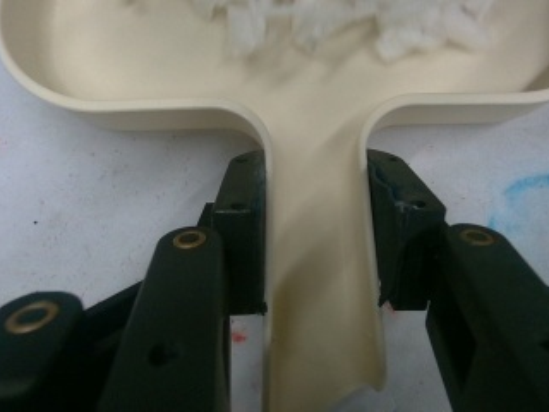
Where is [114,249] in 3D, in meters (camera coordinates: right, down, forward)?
(-0.049, 0.013, 0.116)

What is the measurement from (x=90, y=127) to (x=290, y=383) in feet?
0.326

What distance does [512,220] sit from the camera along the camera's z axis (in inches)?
4.30

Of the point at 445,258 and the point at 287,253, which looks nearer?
the point at 445,258

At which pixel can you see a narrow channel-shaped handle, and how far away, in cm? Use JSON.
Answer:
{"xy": [319, 284], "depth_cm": 10.1}

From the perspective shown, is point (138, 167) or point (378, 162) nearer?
point (378, 162)

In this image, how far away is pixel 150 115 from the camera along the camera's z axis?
0.098 meters

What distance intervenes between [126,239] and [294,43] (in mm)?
78

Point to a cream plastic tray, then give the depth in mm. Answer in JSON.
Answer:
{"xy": [143, 59], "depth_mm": 114}

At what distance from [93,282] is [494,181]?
0.416 feet

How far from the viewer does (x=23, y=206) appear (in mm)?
121

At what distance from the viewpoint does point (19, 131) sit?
0.126m

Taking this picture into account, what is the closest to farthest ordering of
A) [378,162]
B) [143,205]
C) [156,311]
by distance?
[156,311] < [378,162] < [143,205]

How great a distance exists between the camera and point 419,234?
7.3cm

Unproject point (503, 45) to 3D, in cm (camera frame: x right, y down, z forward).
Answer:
(6.8, -4.8, 10.7)

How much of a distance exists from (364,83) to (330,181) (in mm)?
30

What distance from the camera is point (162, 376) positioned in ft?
0.150

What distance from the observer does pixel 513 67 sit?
106 mm

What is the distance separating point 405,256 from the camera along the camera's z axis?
7.5cm
